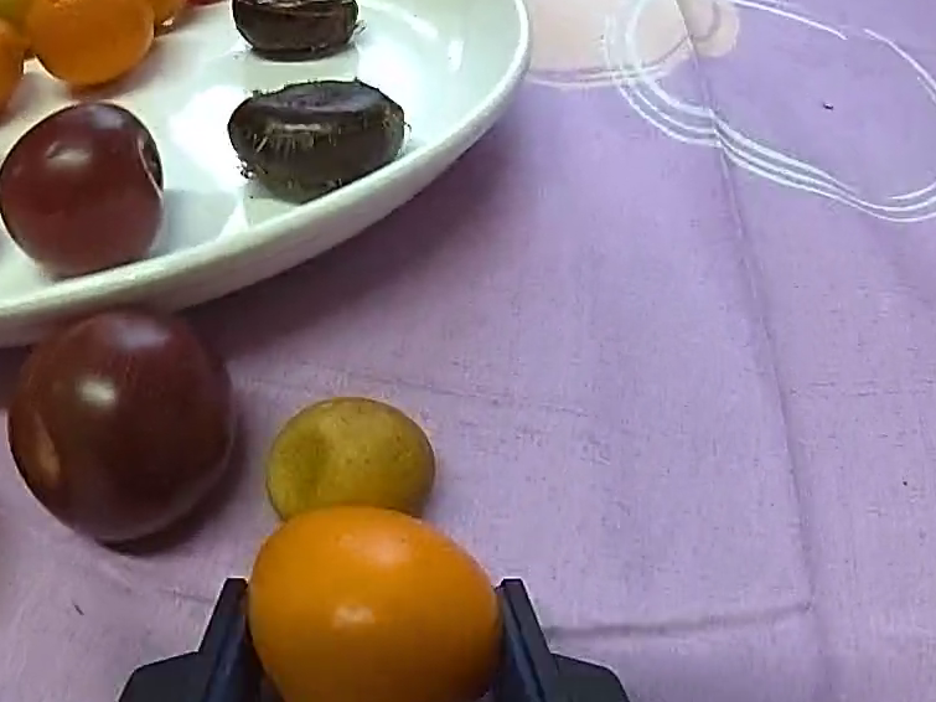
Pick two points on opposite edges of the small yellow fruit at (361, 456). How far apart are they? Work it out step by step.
True size ≈ 2.8 cm
Edge pixels: (267, 460), (433, 453)
Apparent size = √((433 − 267)² + (460 − 453)²) = 166 px
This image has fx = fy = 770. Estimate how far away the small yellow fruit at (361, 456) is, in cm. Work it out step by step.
Distance from the camera = focal length × true size / apparent size = 770 × 2.8 / 166 = 13.0 cm
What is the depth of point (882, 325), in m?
0.161
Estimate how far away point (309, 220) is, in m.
0.138
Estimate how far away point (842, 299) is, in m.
0.166
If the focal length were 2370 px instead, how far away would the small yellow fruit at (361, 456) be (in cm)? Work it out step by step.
Distance from the camera = focal length × true size / apparent size = 2370 × 2.8 / 166 = 40.0 cm
